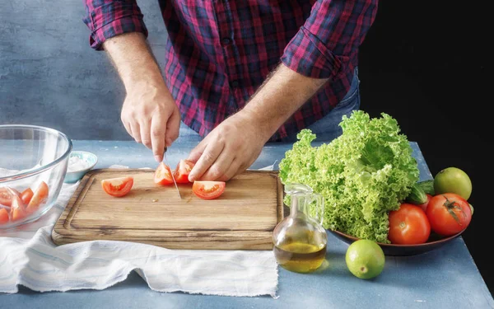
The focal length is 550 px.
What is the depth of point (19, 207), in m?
1.36
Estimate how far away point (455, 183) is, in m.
1.38
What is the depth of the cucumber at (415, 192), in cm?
126.5
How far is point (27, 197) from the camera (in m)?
1.37
